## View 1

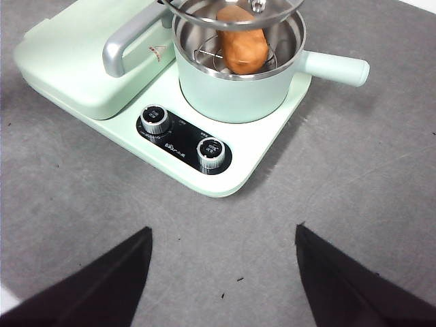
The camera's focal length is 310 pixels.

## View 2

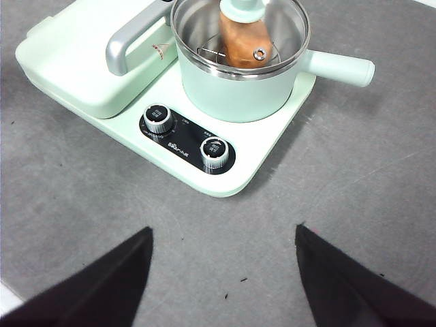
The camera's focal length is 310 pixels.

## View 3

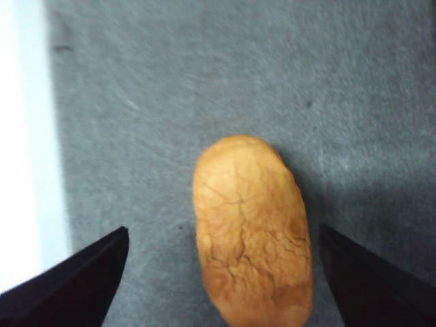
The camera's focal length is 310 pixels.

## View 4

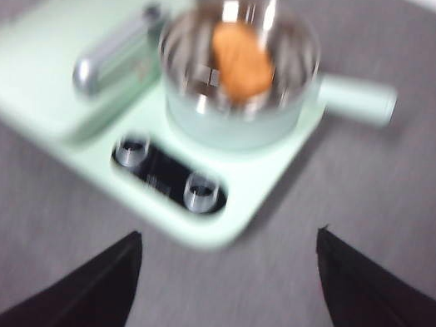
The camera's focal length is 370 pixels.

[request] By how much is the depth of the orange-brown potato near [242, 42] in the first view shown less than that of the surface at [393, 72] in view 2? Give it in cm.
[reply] 16.1
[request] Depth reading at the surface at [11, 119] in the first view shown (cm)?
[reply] 45.4
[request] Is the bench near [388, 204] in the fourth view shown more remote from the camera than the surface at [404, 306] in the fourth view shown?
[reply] yes
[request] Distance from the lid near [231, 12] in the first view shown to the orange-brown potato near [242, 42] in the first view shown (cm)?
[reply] 4.1
